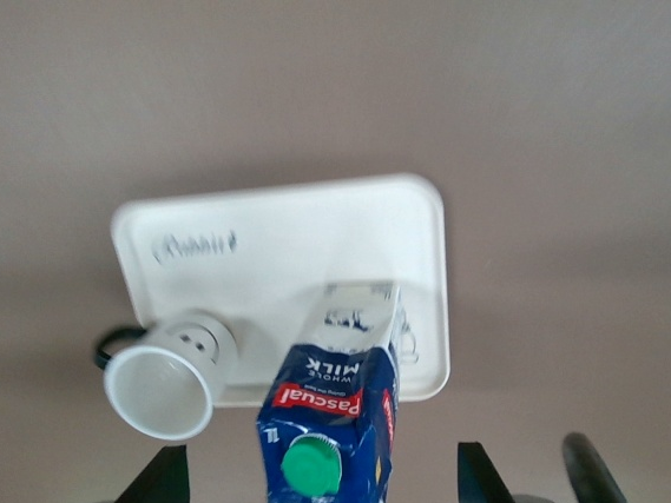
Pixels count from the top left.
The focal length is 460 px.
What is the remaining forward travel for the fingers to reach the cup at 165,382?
Still 26.9 cm.
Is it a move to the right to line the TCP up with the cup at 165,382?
Nope.
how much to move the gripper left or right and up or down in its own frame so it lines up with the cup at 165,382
You'd move 16.7 cm left and 6.6 cm down.
